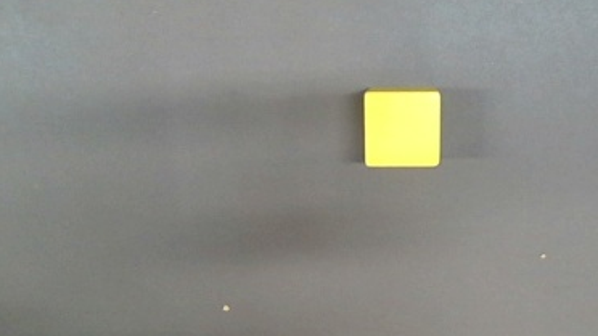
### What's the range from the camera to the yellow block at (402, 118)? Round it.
40cm.

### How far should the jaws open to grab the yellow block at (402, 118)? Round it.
5cm.

